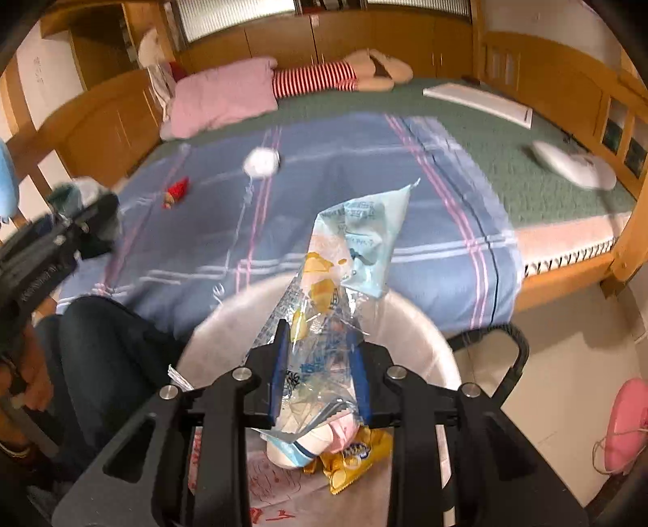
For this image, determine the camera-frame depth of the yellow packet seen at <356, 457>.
256 millimeters.
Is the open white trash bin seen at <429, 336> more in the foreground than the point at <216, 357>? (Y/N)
Y.
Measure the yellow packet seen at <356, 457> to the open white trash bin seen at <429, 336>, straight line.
216 millimeters.
